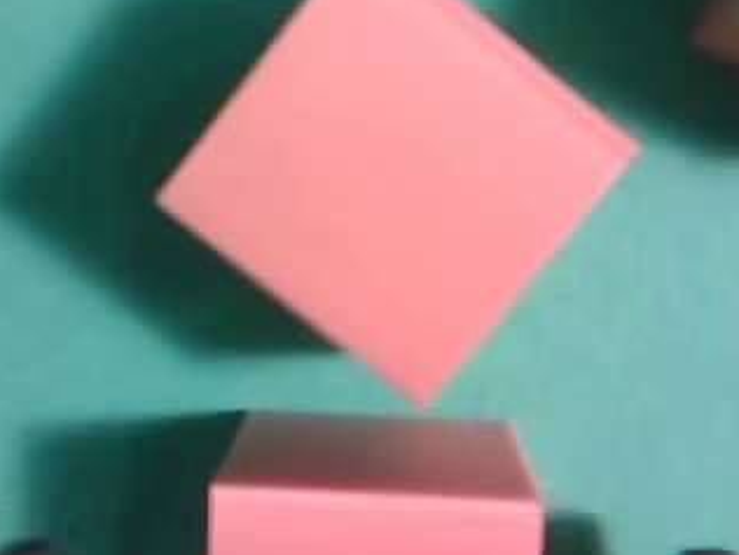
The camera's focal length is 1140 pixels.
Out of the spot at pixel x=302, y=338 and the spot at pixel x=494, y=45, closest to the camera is the spot at pixel x=494, y=45.
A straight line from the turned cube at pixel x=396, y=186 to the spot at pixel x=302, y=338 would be 0.04 m long.
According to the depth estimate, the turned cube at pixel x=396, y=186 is 0.10 m from the camera.
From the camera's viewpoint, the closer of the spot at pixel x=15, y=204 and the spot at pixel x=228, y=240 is the spot at pixel x=228, y=240.
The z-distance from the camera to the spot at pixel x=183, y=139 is 0.13 m.
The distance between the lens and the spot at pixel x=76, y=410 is 0.14 m.
